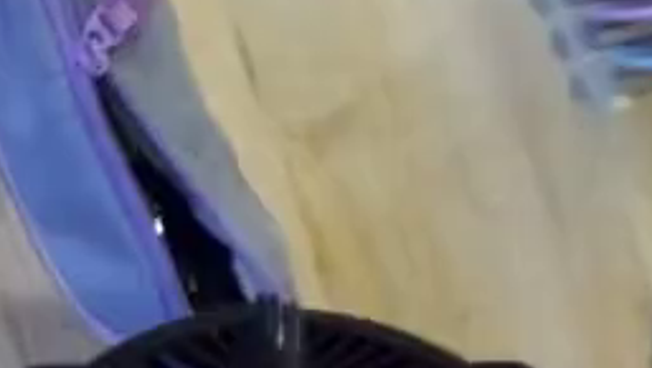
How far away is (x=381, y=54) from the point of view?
0.443 meters

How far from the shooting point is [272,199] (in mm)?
414

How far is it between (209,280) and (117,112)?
6.4 cm

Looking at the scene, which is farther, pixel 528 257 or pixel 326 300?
pixel 528 257

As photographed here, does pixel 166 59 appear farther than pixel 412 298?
No

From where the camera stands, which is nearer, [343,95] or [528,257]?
[343,95]

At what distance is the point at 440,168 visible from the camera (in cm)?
45.4

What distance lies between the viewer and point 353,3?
43.9cm

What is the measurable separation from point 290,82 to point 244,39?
0.028m

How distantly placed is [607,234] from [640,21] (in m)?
0.122

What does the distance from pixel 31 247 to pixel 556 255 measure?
0.862 ft

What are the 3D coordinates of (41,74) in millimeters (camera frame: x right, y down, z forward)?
(-90, -34, 290)

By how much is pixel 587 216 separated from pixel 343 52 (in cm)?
16.0

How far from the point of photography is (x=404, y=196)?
1.457 feet

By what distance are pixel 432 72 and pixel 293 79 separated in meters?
0.074

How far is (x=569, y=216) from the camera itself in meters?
0.486

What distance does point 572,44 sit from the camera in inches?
19.12

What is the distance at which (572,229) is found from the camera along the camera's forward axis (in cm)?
48.7

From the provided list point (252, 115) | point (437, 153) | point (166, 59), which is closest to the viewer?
point (166, 59)

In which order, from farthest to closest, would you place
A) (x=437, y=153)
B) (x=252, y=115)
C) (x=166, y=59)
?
(x=437, y=153), (x=252, y=115), (x=166, y=59)

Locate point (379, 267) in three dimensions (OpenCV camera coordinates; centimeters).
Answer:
(2.5, 4.0, 43.6)

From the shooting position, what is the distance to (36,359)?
0.366m

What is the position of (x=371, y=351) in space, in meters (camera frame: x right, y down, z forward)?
(0.008, 0.031, 0.171)
